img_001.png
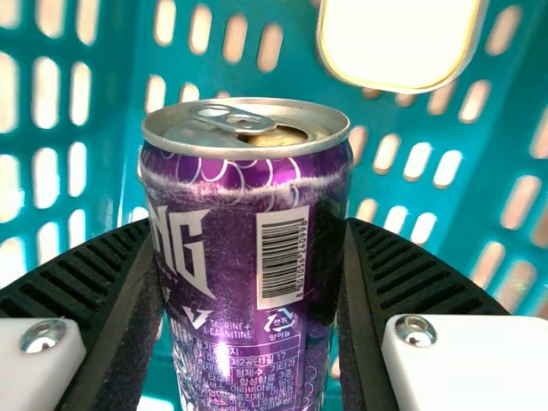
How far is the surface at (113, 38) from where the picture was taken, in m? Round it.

0.15

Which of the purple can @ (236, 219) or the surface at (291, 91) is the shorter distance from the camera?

purple can @ (236, 219)

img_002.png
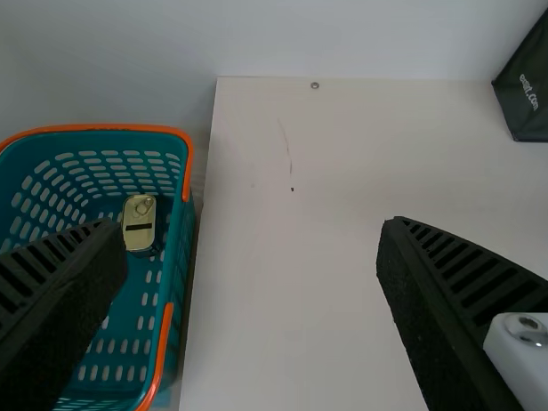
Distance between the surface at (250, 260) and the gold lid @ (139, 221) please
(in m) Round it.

0.23

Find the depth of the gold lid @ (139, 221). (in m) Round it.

0.58

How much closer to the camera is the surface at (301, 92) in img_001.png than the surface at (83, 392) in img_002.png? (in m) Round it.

0.33

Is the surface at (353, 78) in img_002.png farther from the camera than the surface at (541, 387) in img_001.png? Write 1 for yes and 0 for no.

1

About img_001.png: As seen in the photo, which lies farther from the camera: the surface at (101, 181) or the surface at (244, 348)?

surface at (101, 181)

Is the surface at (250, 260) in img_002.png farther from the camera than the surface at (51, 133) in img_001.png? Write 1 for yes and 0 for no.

1

